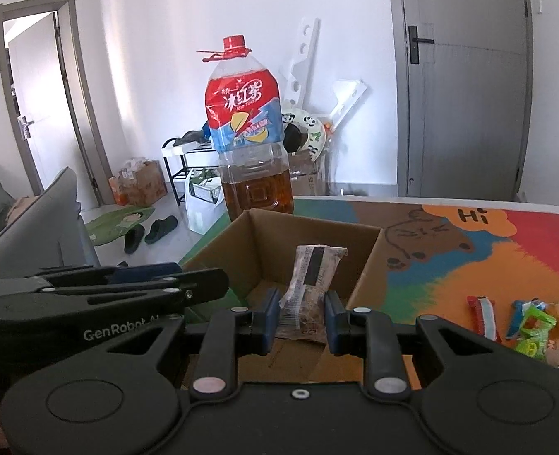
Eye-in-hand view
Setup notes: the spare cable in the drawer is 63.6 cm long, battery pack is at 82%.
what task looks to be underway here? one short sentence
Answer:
The gripper seems to be moving a small packet into or out of a cardboard box.
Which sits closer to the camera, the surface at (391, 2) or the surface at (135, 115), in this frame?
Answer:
The surface at (391, 2)
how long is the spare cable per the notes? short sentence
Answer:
The spare cable is 63.6 cm long.
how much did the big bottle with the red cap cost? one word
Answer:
Unknown
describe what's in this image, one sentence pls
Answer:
A black gripper holds a small packet at an open cardboard box on a colourful painted tabletop, with a big red-labelled bottle behind the box and a few more packets off to the right.
